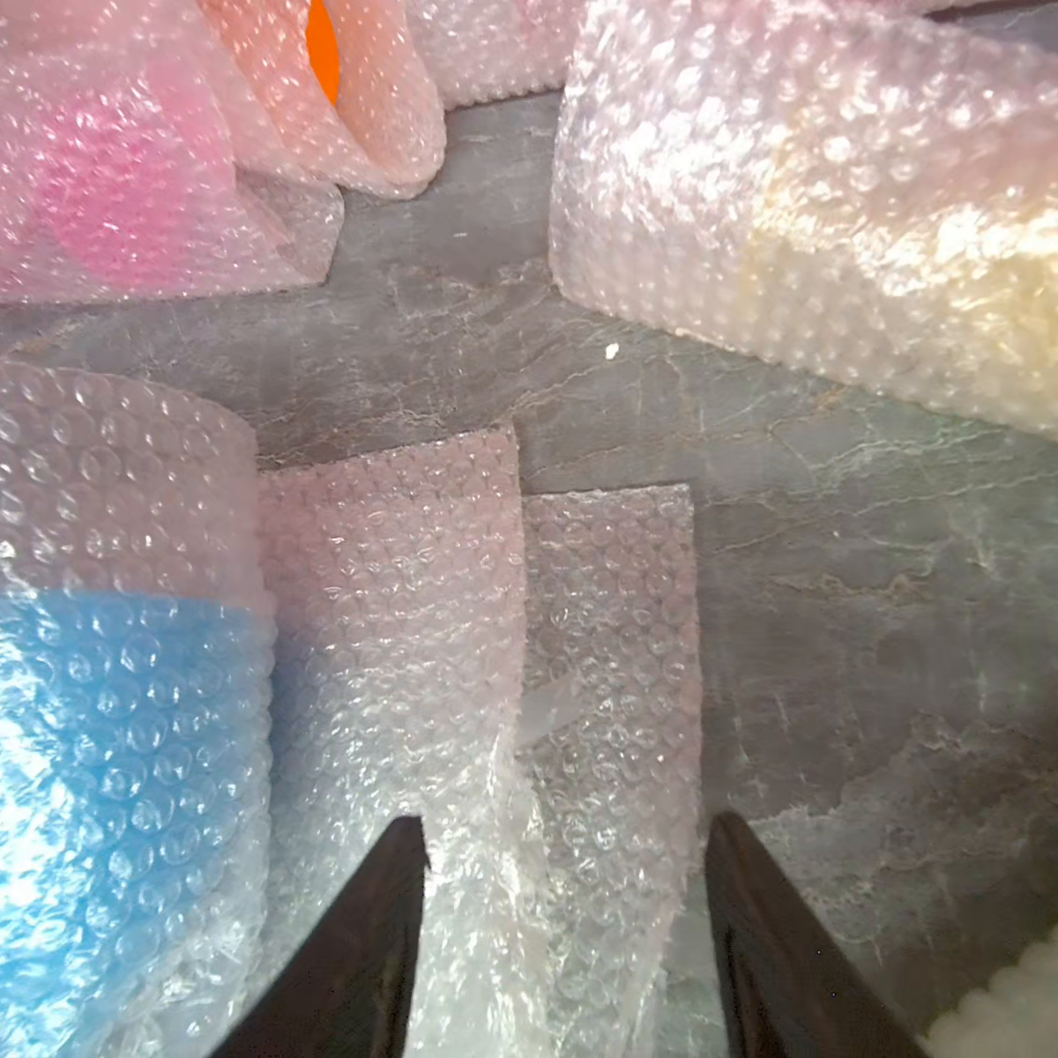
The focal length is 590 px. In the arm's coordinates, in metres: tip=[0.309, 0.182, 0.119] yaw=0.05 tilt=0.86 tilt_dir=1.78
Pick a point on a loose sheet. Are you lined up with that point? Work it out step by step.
Loose sheet: at (390, 625)
Spot straight below the gripper: (618, 816)
Error right in the picture: about -0.083 m
Error up in the picture: about 0.060 m
Picture right, in the arm's axes = (cos(yaw), sin(yaw)) = (cos(0.05), sin(0.05)) = (0.999, 0.050)
Picture up, in the arm's axes = (-sin(yaw), cos(yaw)) = (-0.050, 0.999)
Move = error right * picture right + error up * picture up = -0.083 * (0.999, 0.050) + 0.060 * (-0.050, 0.999) = (-0.086, 0.056) m
Target = tip + move = (0.309, 0.182) + (-0.086, 0.056) = (0.223, 0.238) m
Distance to move = sqrt((-0.086)^2 + 0.056^2) = 0.103 m
Lined up (within 0.02 m)? 0.103 >= 0.02, so no
